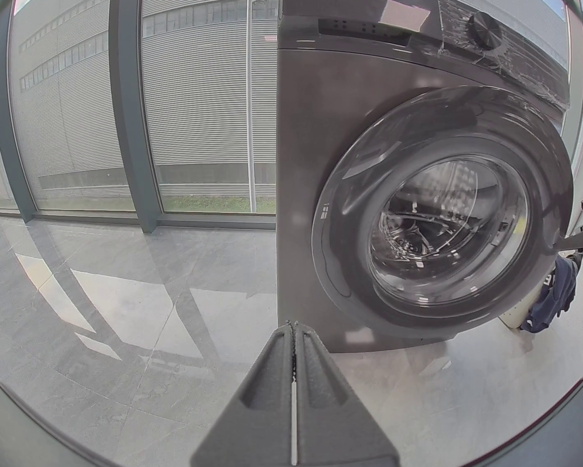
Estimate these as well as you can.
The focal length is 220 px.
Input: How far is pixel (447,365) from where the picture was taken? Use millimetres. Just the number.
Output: 535
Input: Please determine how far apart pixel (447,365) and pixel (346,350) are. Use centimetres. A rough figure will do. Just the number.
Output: 34
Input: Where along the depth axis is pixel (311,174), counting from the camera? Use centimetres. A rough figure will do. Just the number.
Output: 30
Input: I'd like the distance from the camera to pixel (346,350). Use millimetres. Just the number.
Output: 588
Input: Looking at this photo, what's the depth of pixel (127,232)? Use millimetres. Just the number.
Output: 1082
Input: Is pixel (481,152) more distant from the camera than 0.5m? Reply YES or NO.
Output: NO
